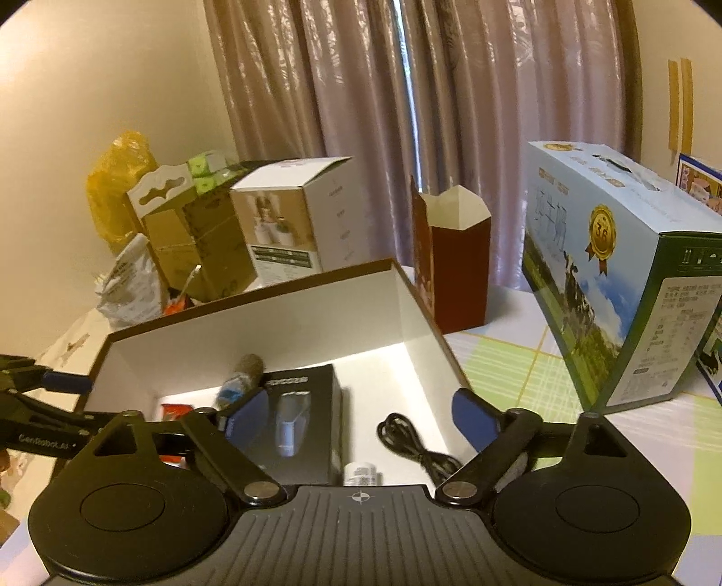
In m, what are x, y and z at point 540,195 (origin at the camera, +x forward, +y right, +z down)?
(0.352, 0.219, -0.141)

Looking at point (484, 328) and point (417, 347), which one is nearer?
point (417, 347)

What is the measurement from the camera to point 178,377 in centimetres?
36.7

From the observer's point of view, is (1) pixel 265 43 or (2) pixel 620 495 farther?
(1) pixel 265 43

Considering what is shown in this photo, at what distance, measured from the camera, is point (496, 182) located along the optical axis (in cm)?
111.8

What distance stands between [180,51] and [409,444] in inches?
78.36

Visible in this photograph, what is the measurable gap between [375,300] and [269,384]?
0.139m

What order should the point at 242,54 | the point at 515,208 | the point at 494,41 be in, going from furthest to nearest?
the point at 242,54
the point at 515,208
the point at 494,41

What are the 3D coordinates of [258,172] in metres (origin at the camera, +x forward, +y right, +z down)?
(0.449, -0.148, -0.202)

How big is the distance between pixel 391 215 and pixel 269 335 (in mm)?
1173

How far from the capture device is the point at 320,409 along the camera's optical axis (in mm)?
292

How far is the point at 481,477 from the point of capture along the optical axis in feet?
0.200

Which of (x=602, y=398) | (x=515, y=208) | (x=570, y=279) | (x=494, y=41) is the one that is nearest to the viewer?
(x=602, y=398)

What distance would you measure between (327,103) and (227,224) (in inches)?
25.81

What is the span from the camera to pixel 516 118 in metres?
0.906

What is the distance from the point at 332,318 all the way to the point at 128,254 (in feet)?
2.961

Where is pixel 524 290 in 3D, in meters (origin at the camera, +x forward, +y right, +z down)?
(0.458, 0.242, -0.032)

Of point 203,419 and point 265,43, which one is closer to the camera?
point 203,419

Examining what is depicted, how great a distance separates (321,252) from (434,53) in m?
0.970

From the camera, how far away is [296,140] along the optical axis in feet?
4.554

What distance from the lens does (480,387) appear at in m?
0.334

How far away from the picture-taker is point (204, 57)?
4.283ft

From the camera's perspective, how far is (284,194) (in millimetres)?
385
